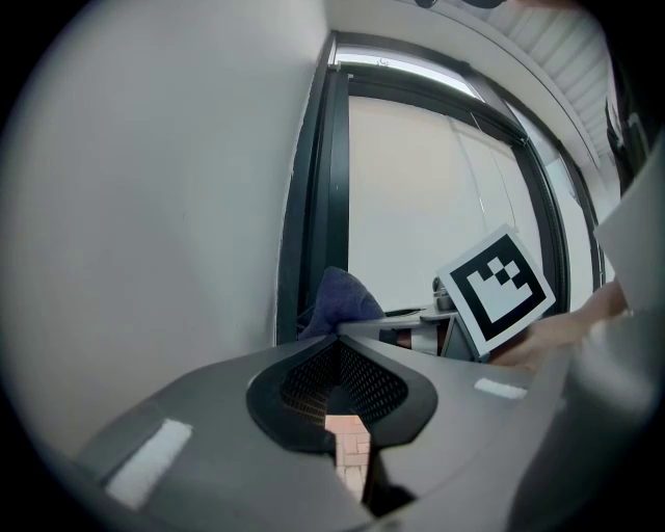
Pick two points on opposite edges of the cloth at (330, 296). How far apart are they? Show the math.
Real size ≈ 5.6 cm
Opposite edges: (323, 274), (340, 323)
Size in the image = √((340 - 323)² + (323 - 274)²) = 52 px
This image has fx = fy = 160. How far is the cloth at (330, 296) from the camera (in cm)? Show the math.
Depth = focal length × real size / size in the image = 160 × 5.6 / 52 = 17.2 cm
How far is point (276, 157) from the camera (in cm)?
18.5
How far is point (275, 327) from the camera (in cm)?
20.8
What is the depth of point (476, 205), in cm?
34.1
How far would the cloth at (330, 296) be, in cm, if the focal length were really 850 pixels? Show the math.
Depth = focal length × real size / size in the image = 850 × 5.6 / 52 = 91.5 cm
